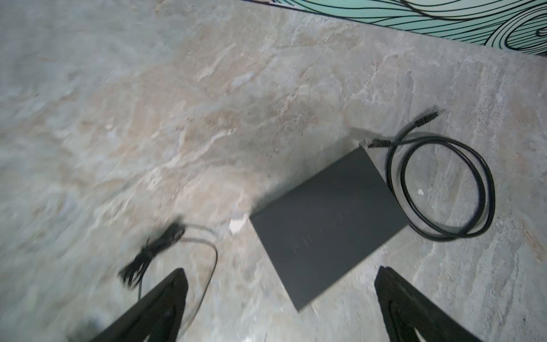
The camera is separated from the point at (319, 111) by 273 mm.
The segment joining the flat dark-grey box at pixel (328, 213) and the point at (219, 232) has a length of 128 mm.
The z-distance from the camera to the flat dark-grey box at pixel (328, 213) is 222 mm.
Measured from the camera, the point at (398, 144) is 265 mm away.
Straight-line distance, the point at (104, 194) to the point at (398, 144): 369 mm.
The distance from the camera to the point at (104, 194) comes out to 217 mm.
